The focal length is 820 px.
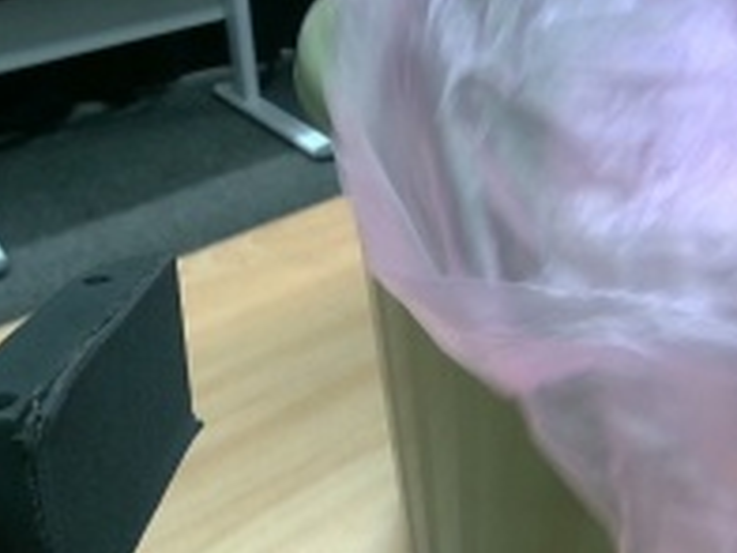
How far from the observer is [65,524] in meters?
0.08

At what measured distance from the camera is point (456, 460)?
0.713 feet

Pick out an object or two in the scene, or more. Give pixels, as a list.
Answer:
- bag [674,122]

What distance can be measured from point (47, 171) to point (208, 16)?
53.2cm

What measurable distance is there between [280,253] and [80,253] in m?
1.28

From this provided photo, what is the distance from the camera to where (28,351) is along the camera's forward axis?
0.08 m

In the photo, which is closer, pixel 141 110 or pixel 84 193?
pixel 84 193

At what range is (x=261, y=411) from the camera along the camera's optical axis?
0.38 meters

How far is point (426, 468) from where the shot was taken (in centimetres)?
23.7

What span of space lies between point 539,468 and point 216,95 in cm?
215.8

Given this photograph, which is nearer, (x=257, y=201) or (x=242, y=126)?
(x=257, y=201)

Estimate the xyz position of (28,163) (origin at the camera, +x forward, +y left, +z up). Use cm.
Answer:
(195.8, 79.2, 26.3)

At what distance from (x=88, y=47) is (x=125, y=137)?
9.64 inches

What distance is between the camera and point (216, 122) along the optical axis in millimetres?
2114

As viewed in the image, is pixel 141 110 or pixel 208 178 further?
pixel 141 110

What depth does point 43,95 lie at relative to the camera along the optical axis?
2059 millimetres

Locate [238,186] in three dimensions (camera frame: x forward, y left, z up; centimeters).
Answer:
(186.0, 28.8, 20.2)

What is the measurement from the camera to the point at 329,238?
19.36 inches
